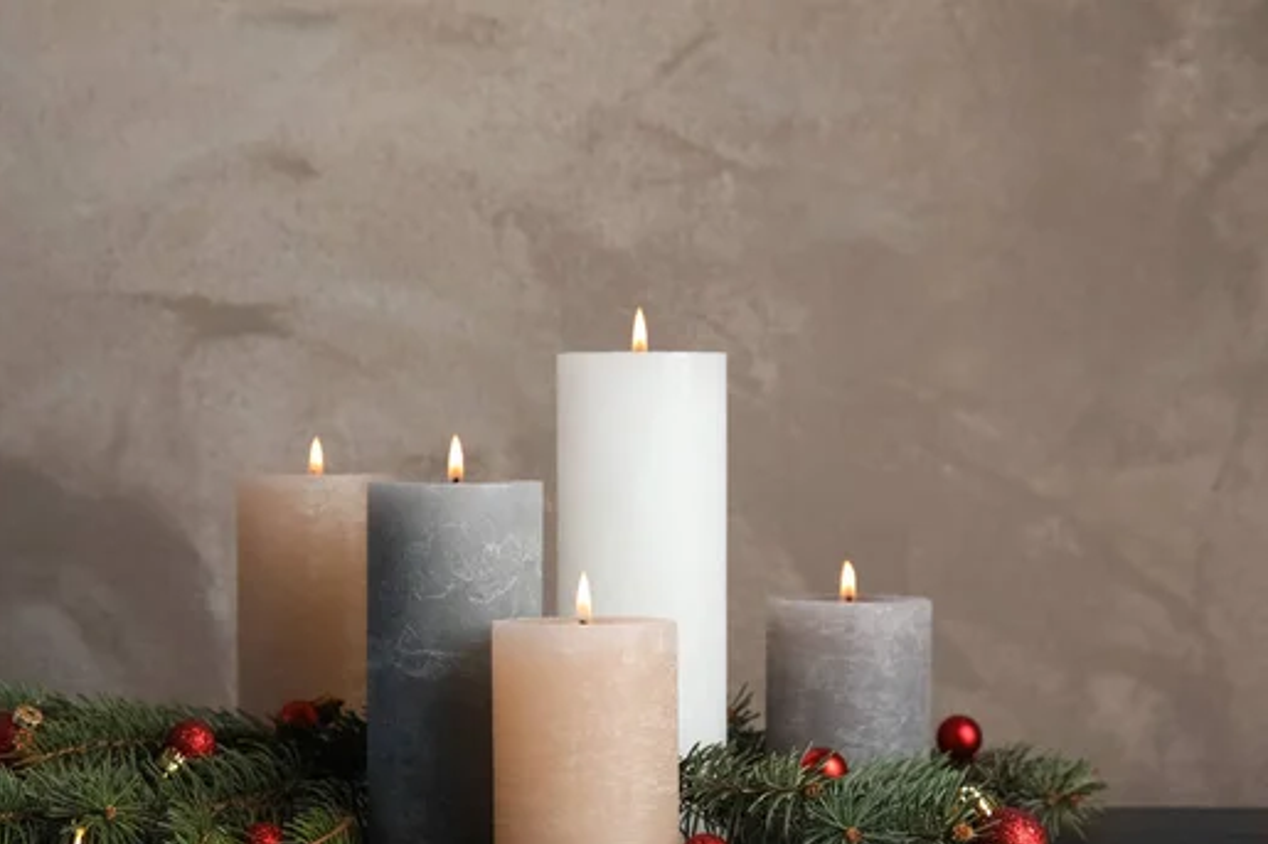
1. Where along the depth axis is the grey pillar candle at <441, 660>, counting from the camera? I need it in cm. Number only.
125.1
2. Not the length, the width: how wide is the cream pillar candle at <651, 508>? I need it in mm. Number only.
68
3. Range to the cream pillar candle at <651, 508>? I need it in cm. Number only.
129.2
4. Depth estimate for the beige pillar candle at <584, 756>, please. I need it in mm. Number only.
1201
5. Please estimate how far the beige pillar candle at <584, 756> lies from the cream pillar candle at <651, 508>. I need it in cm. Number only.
13.5
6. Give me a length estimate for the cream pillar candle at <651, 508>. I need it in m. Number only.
0.178
